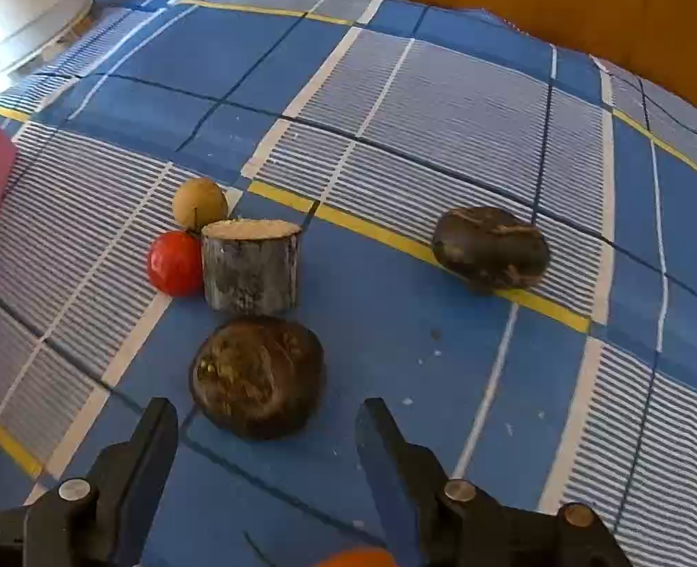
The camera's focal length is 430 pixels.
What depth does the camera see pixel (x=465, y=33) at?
about 0.252 metres
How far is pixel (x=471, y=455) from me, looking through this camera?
about 0.140 metres
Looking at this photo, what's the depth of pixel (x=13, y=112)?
about 0.222 metres
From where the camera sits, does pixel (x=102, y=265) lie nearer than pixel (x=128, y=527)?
no
